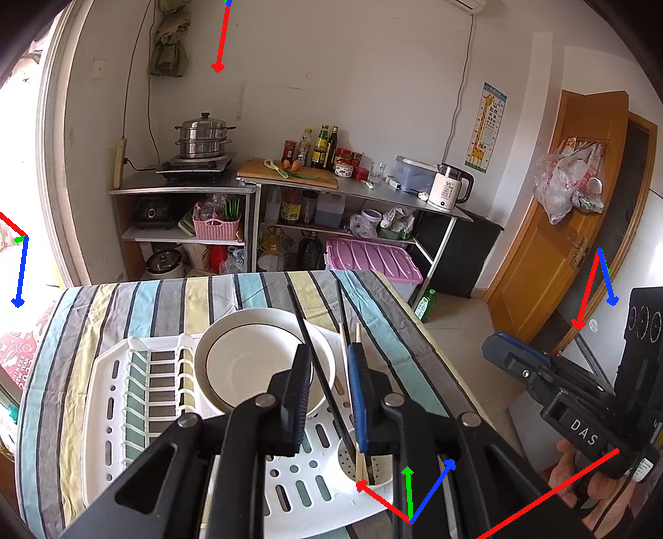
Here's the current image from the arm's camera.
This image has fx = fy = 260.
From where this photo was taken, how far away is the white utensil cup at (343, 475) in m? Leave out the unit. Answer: 0.18
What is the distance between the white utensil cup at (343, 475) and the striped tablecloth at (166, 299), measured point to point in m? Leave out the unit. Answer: 0.39
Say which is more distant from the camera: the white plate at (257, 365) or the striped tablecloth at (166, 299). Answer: striped tablecloth
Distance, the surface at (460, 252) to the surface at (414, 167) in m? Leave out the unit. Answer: 0.77
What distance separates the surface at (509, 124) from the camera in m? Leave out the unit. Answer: 1.25
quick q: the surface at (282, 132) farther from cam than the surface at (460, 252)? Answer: no
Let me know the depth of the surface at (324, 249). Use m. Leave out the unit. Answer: 1.57
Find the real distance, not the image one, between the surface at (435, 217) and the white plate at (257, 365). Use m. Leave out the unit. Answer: 1.50
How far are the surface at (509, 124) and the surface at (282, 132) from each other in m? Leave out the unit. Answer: 1.66
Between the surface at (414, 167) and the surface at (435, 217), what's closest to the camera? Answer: surface at (414, 167)
